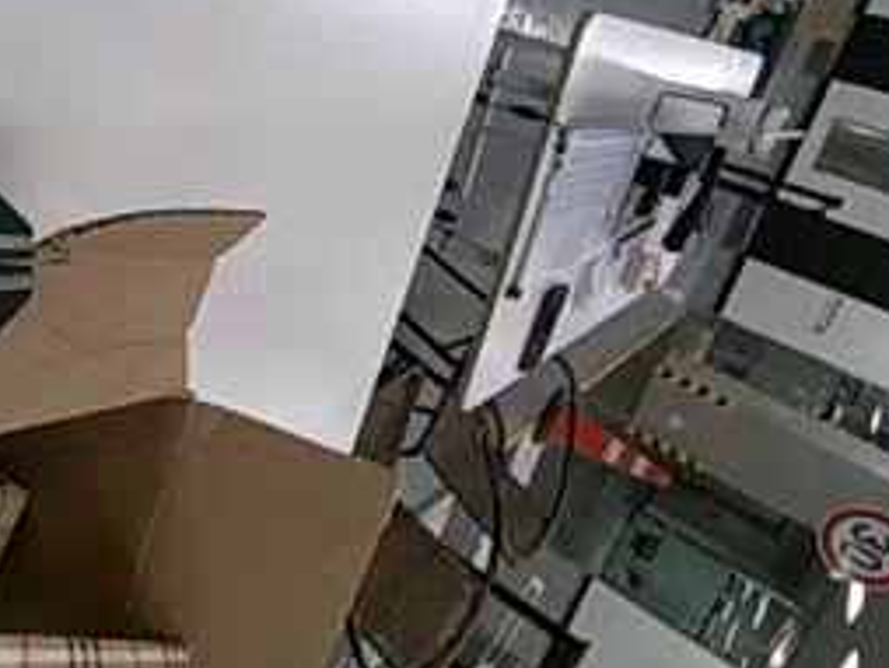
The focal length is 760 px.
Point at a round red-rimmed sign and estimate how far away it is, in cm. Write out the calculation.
Position in the image: (869, 543)
Opposite edges: (861, 584), (878, 508)
Apparent size = √((878 - 861)² + (584 - 508)²) = 78 px
Physical size ≈ 42.9 cm
Depth = focal length · physical size / apparent size = 760 · 42.9 / 78 = 418.0 cm
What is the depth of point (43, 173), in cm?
28.7
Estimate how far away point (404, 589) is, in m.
1.68
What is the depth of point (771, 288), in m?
8.82
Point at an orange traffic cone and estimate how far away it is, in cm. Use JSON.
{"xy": [610, 442], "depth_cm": 457.6}
